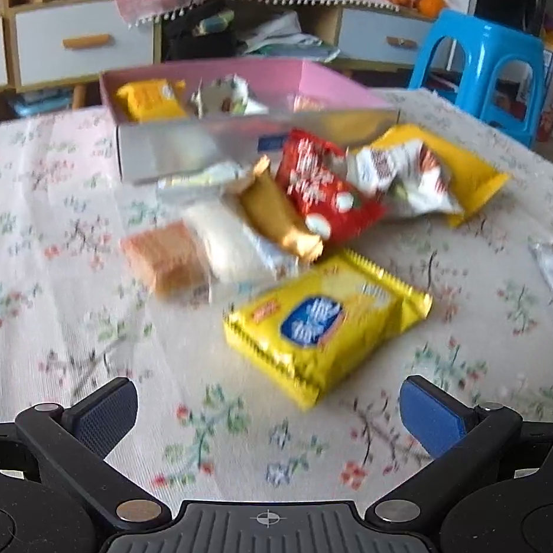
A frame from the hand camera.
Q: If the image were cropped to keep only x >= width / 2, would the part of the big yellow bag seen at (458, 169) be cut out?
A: No.
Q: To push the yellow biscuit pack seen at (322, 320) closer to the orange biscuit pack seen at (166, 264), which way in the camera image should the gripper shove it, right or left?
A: Left.
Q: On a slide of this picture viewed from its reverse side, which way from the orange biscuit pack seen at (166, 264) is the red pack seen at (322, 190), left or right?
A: Left.
